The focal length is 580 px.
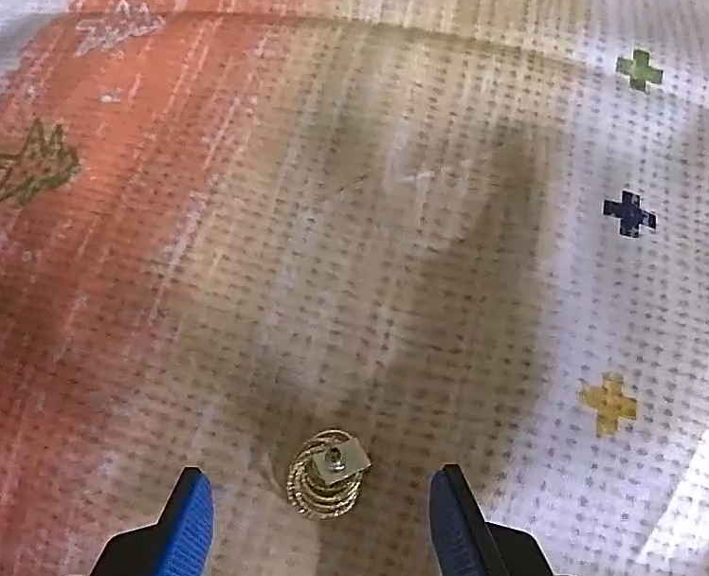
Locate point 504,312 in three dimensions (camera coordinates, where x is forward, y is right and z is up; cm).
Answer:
(14.4, 3.8, -0.6)

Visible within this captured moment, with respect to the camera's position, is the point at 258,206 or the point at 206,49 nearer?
the point at 258,206

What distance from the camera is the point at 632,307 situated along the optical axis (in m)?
0.14

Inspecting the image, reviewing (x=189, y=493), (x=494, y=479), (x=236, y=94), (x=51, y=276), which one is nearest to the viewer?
(x=189, y=493)

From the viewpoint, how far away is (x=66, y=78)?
0.19 metres

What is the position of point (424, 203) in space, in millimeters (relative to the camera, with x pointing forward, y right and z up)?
(159, 19, 23)

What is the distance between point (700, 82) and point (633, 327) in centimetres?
9.8

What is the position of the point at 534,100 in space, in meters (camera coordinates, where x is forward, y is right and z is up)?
(0.168, 0.055, 0.059)

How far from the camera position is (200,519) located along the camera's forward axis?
0.351 ft

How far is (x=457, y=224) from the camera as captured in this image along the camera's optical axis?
0.15 metres

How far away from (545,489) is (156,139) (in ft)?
0.50

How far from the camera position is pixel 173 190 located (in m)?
0.17

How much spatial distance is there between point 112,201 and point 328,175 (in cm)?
6.7

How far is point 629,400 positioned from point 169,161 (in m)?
0.15

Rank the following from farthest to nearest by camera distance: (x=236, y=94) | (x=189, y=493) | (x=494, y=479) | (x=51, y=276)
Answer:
(x=236, y=94) → (x=51, y=276) → (x=494, y=479) → (x=189, y=493)

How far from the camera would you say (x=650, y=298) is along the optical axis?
14.2 cm

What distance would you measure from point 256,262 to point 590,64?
0.411 ft

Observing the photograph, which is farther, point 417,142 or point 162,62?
point 162,62

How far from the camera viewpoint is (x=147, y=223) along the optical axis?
163 millimetres

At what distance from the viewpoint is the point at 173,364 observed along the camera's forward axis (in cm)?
14.6

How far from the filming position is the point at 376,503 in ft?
0.42

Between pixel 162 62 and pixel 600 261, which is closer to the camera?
pixel 600 261

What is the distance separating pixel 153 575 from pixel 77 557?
6.7cm
